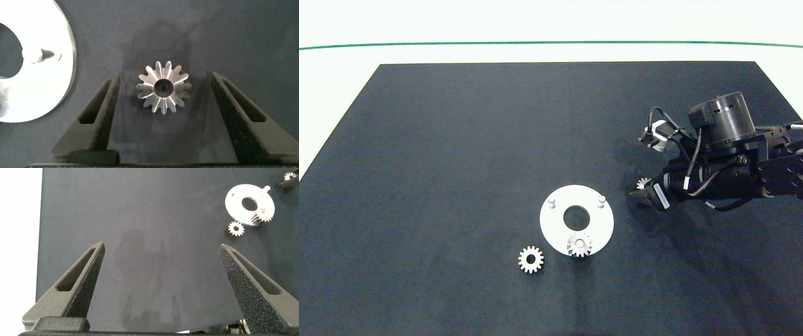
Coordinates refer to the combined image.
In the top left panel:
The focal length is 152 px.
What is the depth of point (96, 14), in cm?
12.9
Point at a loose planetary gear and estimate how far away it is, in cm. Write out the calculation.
Position in the image: (164, 93)
Opposite edges: (159, 108), (168, 61)
Span in pixels = √((168 − 159)² + (108 − 61)²) = 48 px
Actual span ≈ 3.6 cm
Distance = focal length × actual span ÷ span in pixels = 152 × 3.6 ÷ 48 = 11.4 cm
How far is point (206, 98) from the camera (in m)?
0.140
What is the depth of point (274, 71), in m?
0.131
